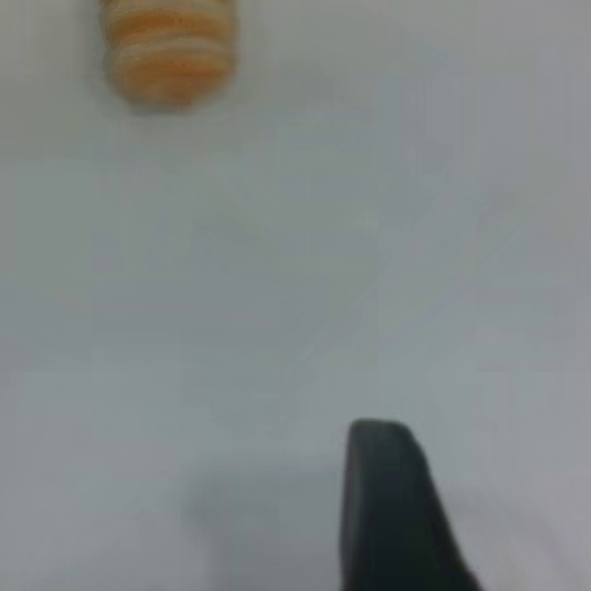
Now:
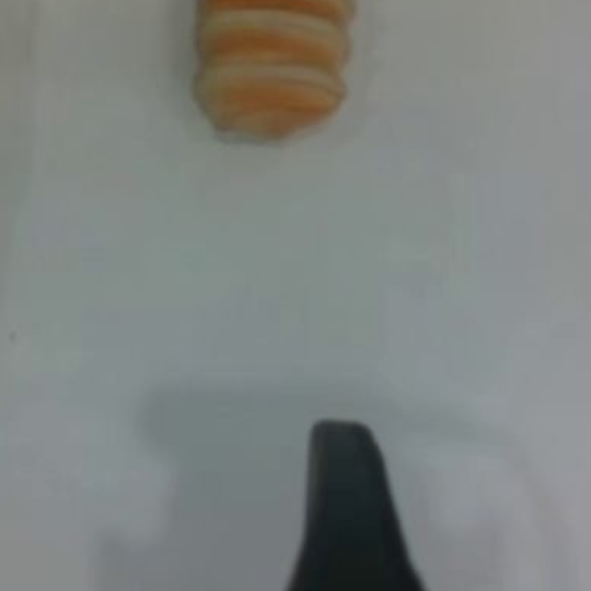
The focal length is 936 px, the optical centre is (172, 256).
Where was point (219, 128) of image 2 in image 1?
[134, 104]
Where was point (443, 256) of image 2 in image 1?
[344, 192]
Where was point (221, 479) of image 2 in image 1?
[168, 407]
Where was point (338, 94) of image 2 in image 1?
[231, 60]
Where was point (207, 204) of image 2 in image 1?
[130, 171]
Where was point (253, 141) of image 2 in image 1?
[165, 112]
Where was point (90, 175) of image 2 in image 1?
[23, 157]
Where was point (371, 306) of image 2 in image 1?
[285, 242]
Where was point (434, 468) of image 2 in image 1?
[356, 375]
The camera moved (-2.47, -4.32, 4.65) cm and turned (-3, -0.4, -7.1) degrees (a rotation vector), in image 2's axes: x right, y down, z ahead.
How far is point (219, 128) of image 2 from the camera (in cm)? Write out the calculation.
Match in image 1: (134, 104)
Lens distortion: small
With the camera's turn undone = (134, 104) rotated by (3, 0.4, 7.1) degrees = (162, 50)
Parallax in y = 50 − 128 = -78 px
Pixels from centre = 50 − 256 = -206 px
Depth = (focal length × move down − pixels from centre × move ahead) ÷ parallax = (936 × (-4.32) − (-206) × 4.65) ÷ (-78) = (-4043.52 − (-957.9)) ÷ (-78) = -3085.62 ÷ (-78) = 39.6 cm
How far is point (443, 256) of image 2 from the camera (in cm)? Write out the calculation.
Match in image 1: (344, 192)
Lens distortion: small
With the camera's turn undone = (344, 192) rotated by (3, 0.4, 7.1) degrees = (361, 165)
Parallax in y = 165 − 256 = -91 px
Pixels from centre = 165 − 256 = -91 px
Depth = (focal length × move down − pixels from centre × move ahead) ÷ parallax = (936 × (-4.32) − (-91) × 4.65) ÷ (-91) = (-4043.52 − (-423.15)) ÷ (-91) = -3620.37 ÷ (-91) = 39.8 cm
